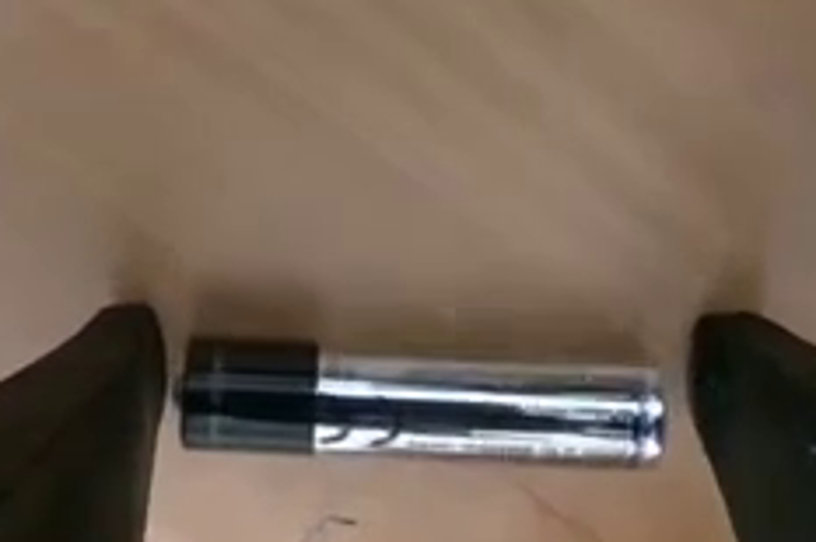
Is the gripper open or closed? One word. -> Open
From the image, estimate how long the silvery battery at (x=425, y=410) really is. Answer in a sentence. -> Measured end to end, the silvery battery at (x=425, y=410) is approximately 4.2 centimetres.
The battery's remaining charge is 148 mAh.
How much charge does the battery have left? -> 148 mAh
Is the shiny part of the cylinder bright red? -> No, it's silver.
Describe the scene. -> A battery with a black end and a shiny silver body lies on its side on a tan surface. Two dark gripper fingers come in from the left and right, one near each end of it. The image is somewhat blurry.
